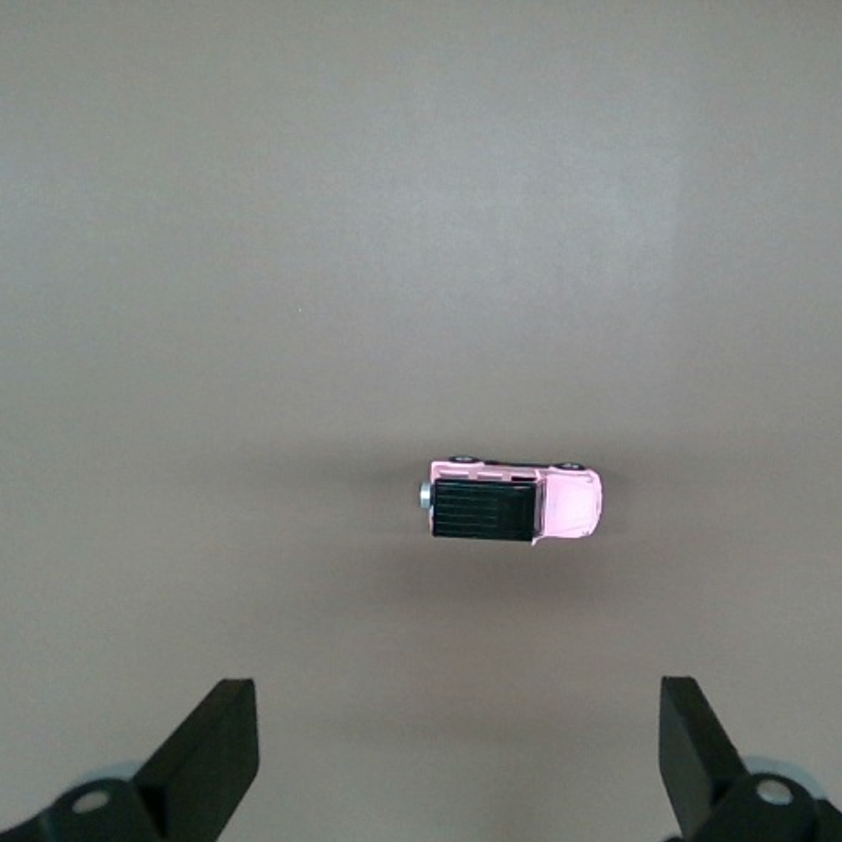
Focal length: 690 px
The gap from the gripper tips to the pink jeep toy seen at 474,499 is around 303 millimetres.
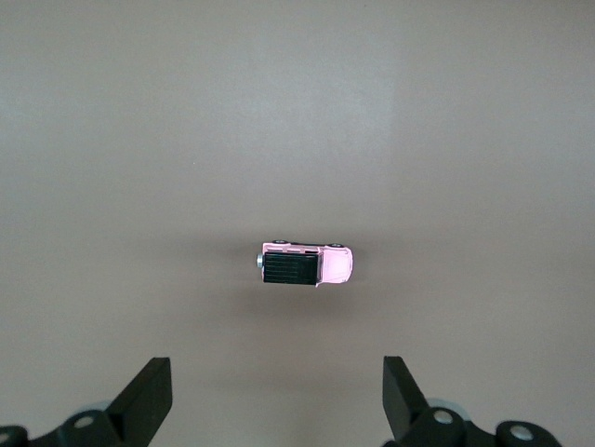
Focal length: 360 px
The gap from the gripper tips to the pink jeep toy seen at 285,263 is around 303 millimetres.
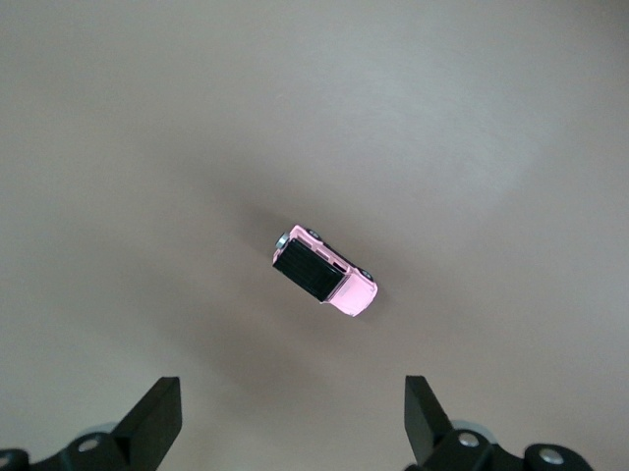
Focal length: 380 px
The gap from the gripper tips to the pink jeep toy seen at 302,257 is around 253 millimetres.
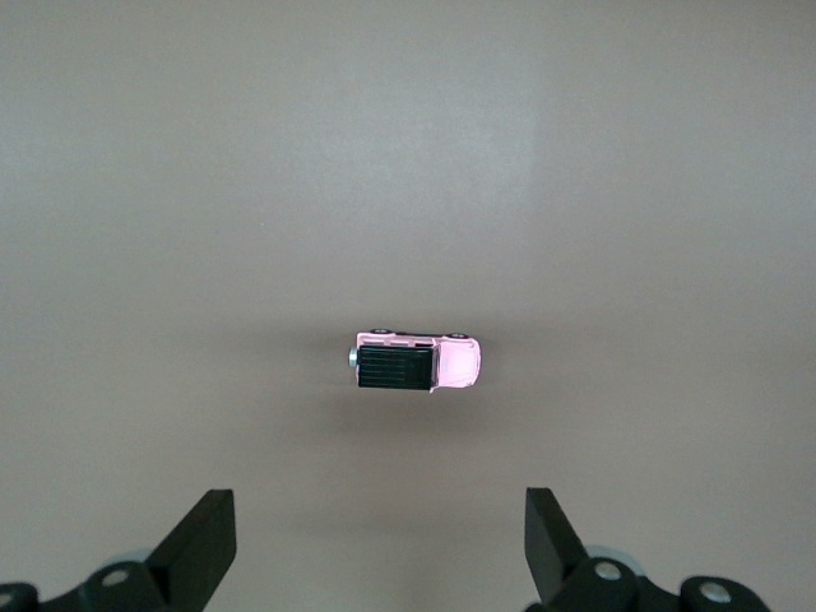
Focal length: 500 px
The gap from the gripper tips to the pink jeep toy seen at 392,360 is around 303 millimetres.
